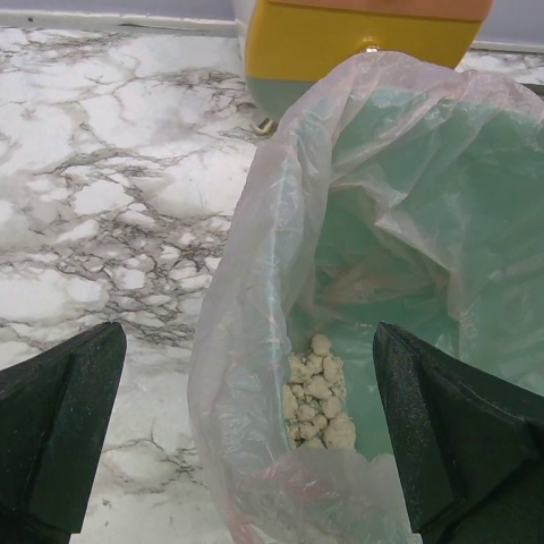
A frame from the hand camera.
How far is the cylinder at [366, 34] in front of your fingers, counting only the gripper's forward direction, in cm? 34.6 centimeters.
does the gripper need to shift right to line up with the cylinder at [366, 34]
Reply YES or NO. YES.
